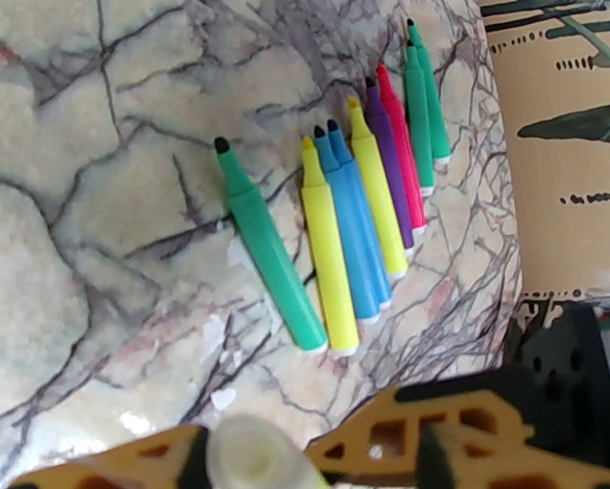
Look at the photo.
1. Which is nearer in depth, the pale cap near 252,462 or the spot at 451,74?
the pale cap near 252,462
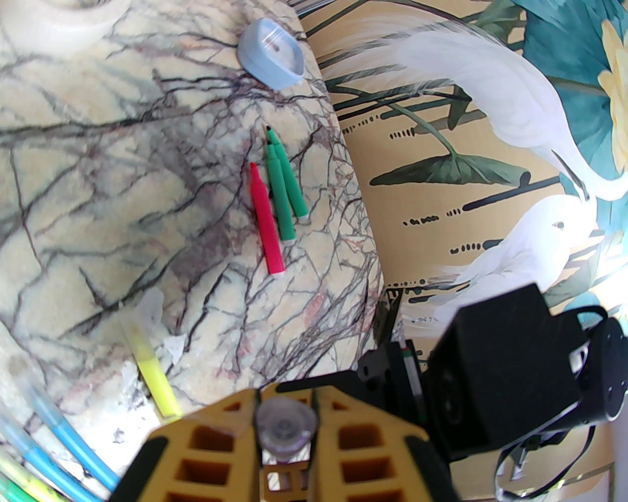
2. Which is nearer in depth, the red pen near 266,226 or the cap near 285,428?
the cap
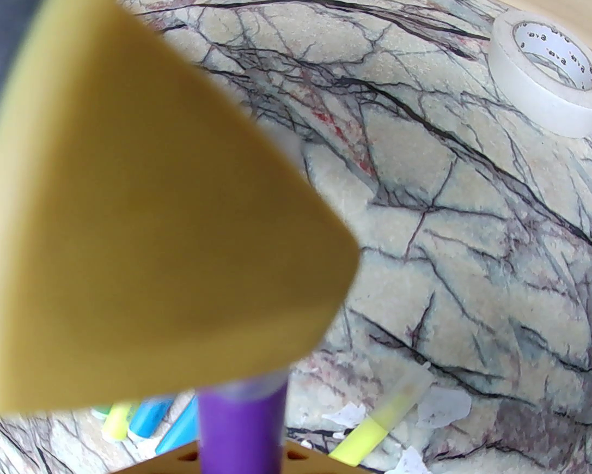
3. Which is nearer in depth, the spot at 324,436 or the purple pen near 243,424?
the purple pen near 243,424
